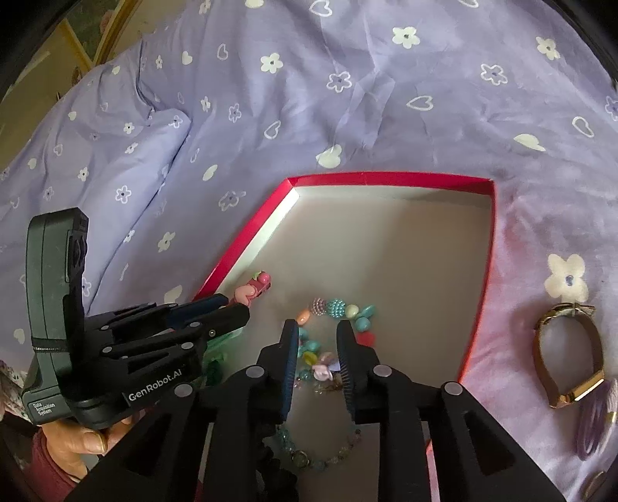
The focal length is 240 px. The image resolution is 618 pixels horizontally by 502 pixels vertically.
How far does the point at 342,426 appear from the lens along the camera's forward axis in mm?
109

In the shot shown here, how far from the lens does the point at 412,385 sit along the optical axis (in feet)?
0.230

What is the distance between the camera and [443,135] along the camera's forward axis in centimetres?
19.4

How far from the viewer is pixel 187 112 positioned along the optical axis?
1.630 ft

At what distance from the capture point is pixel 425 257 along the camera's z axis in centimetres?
15.0

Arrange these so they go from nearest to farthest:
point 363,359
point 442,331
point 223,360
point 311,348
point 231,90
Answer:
point 363,359
point 442,331
point 311,348
point 223,360
point 231,90

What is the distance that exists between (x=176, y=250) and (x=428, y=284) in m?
0.320

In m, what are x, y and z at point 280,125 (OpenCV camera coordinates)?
(-0.054, -0.230, 0.342)

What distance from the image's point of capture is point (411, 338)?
0.124m

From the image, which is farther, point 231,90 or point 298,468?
point 231,90

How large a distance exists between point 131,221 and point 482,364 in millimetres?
675

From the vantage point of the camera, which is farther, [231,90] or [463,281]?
[231,90]

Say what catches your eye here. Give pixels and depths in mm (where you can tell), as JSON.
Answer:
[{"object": "clear-bead bracelet", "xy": [321, 456]}, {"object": "box", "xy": [386, 180], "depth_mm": 188}, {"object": "pillow", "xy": [97, 155]}, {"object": "colourful bead bracelet", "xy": [336, 309]}, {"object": "purple hair tie", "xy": [591, 429]}, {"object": "gold watch", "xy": [568, 359]}]

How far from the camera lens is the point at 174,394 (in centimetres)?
6.2

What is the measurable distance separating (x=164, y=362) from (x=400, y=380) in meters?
0.105

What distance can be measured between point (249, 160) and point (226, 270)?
21.9 centimetres

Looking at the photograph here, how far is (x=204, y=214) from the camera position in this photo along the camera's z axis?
32.0cm

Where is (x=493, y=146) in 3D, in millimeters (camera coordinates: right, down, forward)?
(172, -113, 158)
